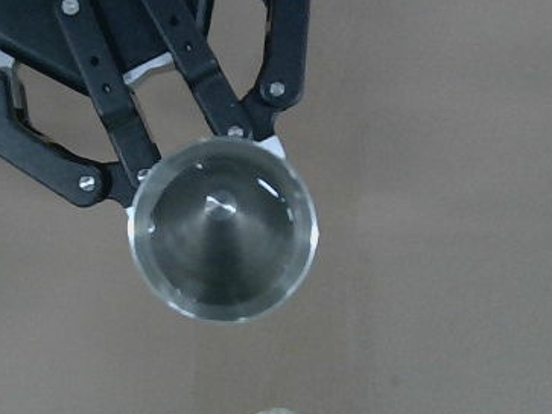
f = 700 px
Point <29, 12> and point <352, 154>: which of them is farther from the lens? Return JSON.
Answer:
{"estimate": "point <352, 154>"}
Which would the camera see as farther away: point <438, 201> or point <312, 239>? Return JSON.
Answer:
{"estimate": "point <438, 201>"}
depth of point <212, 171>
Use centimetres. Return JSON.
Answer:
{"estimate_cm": 17.6}
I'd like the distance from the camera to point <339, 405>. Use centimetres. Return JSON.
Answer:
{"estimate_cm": 38.3}
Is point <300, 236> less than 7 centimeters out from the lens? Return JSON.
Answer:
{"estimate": false}
